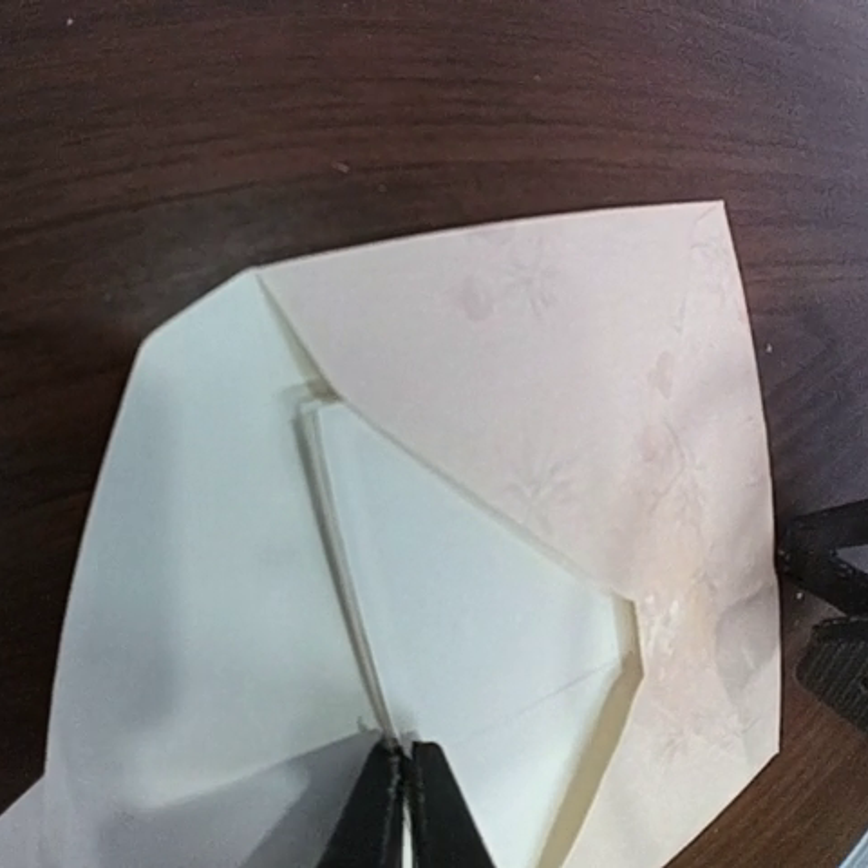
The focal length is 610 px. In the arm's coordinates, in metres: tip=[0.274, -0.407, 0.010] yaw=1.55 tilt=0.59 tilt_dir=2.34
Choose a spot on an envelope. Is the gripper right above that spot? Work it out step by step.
Envelope: at (433, 487)
Where the gripper would land: (402, 760)
Gap right in the image ≈ 0.004 m
Gap up in the image ≈ 0.047 m
Image right, in the arm's axes = (cos(yaw), sin(yaw)) = (cos(1.55), sin(1.55)) = (0.021, 1.000)
Image up, in the arm's axes = (-sin(yaw), cos(yaw)) = (-1.000, 0.021)
Move = gap right × image right + gap up × image up = 0.004 × (0.021, 1.000) + 0.047 × (-1.000, 0.021) = (-0.047, 0.005) m
Goal = tip + move = (0.274, -0.407) + (-0.047, 0.005) = (0.227, -0.402) m
Distance to move = √((-0.047)² + 0.005²) = 0.047 m
Lined up (within 0.02 m)? 0.047 ≥ 0.02, so no
